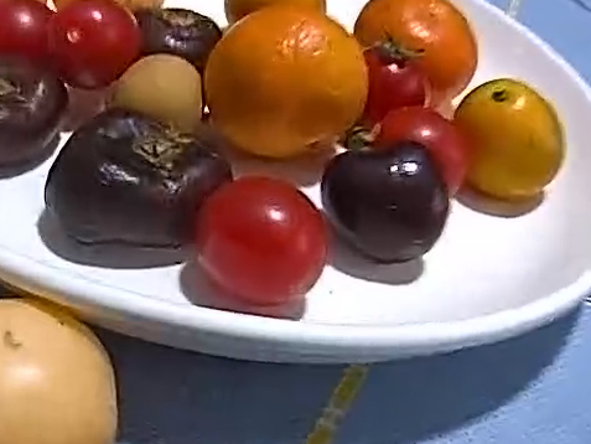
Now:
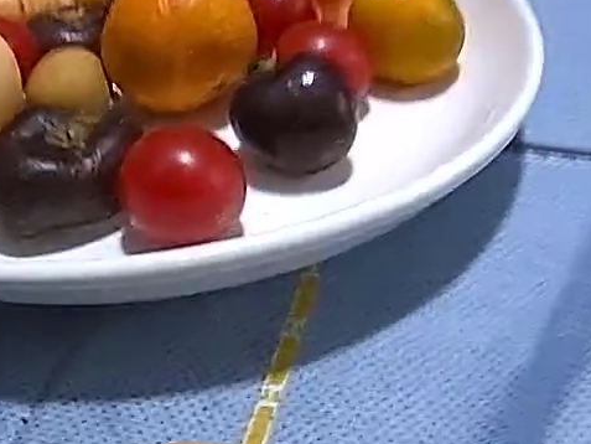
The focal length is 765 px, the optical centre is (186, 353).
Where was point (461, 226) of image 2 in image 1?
[513, 356]
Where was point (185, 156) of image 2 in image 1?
[276, 213]
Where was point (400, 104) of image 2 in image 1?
[480, 215]
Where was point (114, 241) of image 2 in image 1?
[173, 275]
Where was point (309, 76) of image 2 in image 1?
[412, 165]
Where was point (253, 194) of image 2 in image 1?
[327, 269]
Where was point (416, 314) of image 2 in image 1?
[451, 434]
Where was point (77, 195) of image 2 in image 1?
[150, 216]
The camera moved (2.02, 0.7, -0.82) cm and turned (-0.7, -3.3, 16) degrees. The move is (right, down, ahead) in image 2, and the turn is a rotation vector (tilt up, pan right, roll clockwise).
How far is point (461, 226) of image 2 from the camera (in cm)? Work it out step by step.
Same point in image 1: (513, 356)
Lens distortion: too large to triangulate
Depth by eye ≈ 19.8 cm
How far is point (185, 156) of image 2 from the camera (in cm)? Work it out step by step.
Same point in image 1: (276, 213)
Lens distortion: small
With the camera's turn undone = (276, 213) rotated by (0.7, 3.3, -16) degrees = (277, 177)
Disparity in x = 277 - 185 = 92 px
Pixels from centre = 277 - 186 = 91 px
Depth = (focal length · move right - pixels from centre · move ahead) / disparity = (765 · 2.02 - 91 · (-0.82)) / 92 = (1545.3 - (-74.62)) / 92 = 1619.92 / 92 = 17.6 cm
